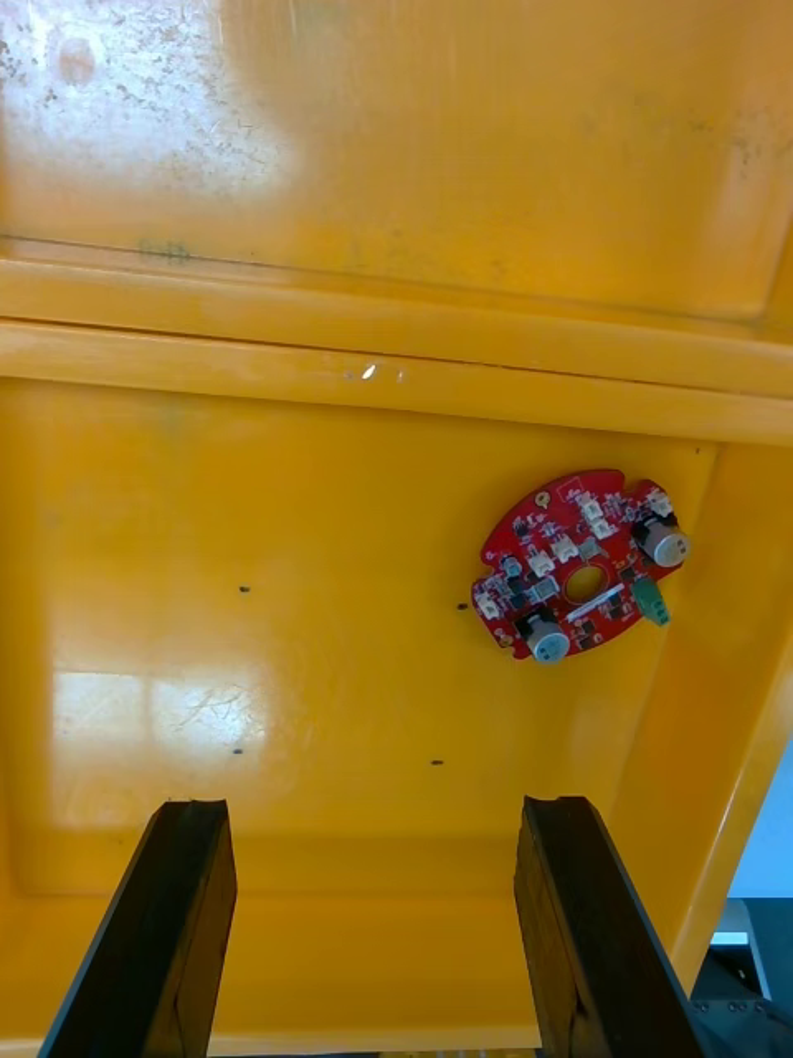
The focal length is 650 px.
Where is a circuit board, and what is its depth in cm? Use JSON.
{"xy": [536, 559], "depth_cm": 26.5}
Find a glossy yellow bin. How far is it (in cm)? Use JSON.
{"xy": [271, 357], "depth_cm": 18.0}
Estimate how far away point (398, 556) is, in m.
0.275
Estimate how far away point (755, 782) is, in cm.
25.2
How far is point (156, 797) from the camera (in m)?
0.310
